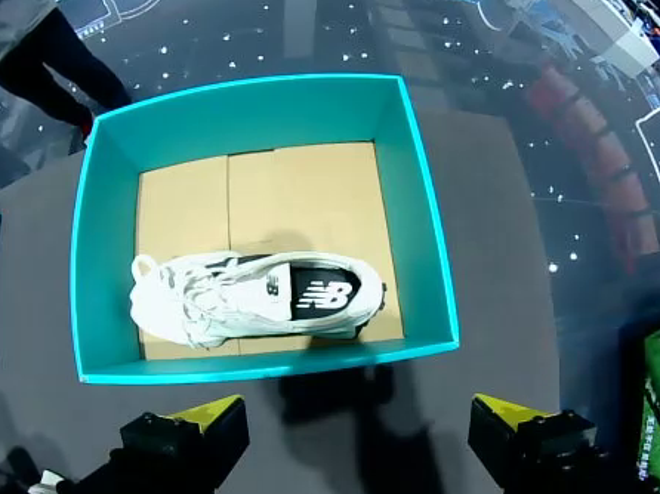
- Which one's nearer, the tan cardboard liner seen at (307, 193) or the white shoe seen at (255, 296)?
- The white shoe
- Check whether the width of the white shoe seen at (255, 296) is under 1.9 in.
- No
